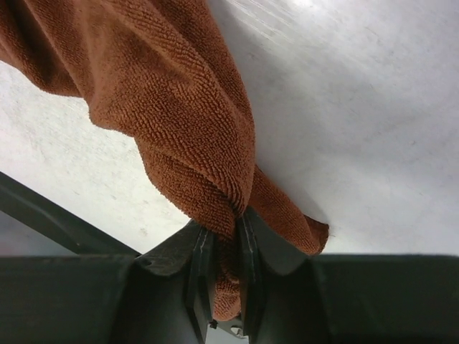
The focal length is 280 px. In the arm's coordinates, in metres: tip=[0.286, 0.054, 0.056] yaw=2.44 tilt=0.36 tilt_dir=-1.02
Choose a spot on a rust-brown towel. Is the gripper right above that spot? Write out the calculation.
Rust-brown towel: pixel (180, 122)
Where the gripper would land: (250, 148)
Offset right in the picture: about -0.015 m
Offset up in the picture: about 0.053 m
Picture right, in the arm's axes = (cos(yaw), sin(yaw)) = (cos(2.44), sin(2.44)) = (-0.764, 0.645)
Picture up, in the arm's axes = (-sin(yaw), cos(yaw)) = (-0.645, -0.764)
Move = offset right * picture right + offset up * picture up = -0.015 * (-0.764, 0.645) + 0.053 * (-0.645, -0.764) = (-0.023, -0.050) m
Goal = tip + move = (0.286, 0.054) + (-0.023, -0.050) = (0.263, 0.004) m
Length of the move = sqrt((-0.023)^2 + (-0.050)^2) = 0.055 m
Lined up (within 0.02 m)? 0.055 >= 0.02, so no
